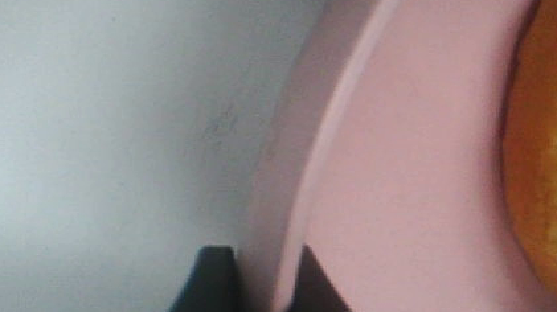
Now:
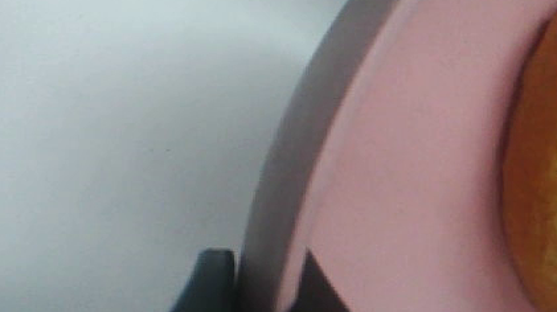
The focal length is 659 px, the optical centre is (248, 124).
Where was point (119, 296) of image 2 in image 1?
out of view
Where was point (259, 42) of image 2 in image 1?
out of view
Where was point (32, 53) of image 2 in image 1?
out of view
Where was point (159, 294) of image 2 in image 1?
out of view
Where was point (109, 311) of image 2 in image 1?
out of view
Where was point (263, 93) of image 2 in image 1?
out of view
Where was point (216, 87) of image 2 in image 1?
out of view
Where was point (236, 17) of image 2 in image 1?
out of view
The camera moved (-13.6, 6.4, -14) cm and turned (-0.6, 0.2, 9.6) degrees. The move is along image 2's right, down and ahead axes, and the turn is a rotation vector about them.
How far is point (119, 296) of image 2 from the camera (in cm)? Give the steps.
Match in image 1: out of view, so can't triangulate
Depth: about 26.5 cm
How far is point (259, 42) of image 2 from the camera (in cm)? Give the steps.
Match in image 1: out of view, so can't triangulate
Depth: about 29.5 cm
